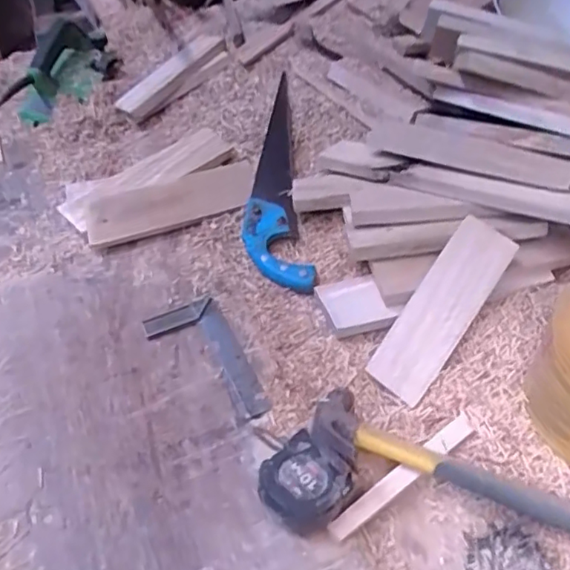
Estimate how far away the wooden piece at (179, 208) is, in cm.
86.5
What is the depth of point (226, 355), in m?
0.69
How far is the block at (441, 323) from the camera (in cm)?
68.3
